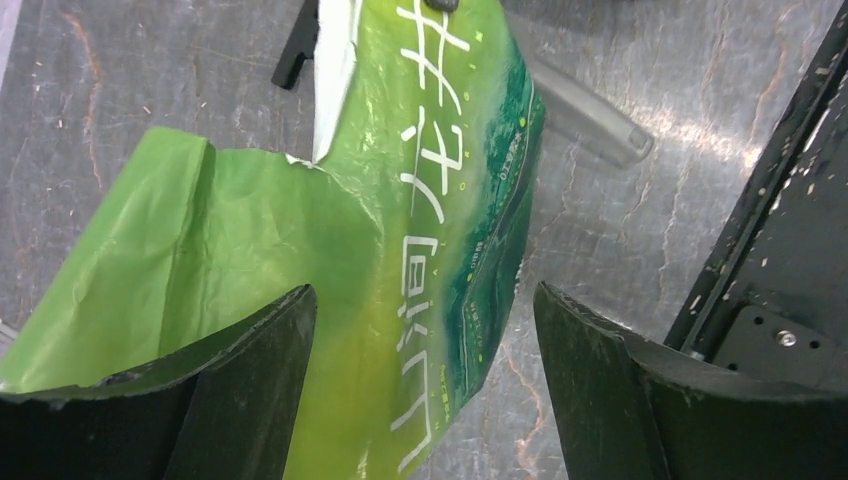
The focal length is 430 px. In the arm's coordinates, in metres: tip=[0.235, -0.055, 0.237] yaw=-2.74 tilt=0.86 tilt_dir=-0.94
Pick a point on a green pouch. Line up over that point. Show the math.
Green pouch: pixel (387, 222)
Where the gripper would land: (492, 249)
Offset right in the picture ≈ -0.014 m
Offset up in the picture ≈ 0.024 m
Picture right, in the arm's axes = (cos(yaw), sin(yaw)) = (cos(-2.74), sin(-2.74)) = (-0.920, -0.391)
Picture up, in the arm's axes = (-sin(yaw), cos(yaw)) = (0.391, -0.920)
Move = offset right × picture right + offset up × picture up = -0.014 × (-0.920, -0.391) + 0.024 × (0.391, -0.920) = (0.022, -0.017) m
Target = tip + move = (0.235, -0.055) + (0.022, -0.017) = (0.257, -0.072) m
Distance to move = √(0.022² + (-0.017)²) = 0.028 m
Lined up before the move (within 0.02 m)? 0.028 ≥ 0.02, so no
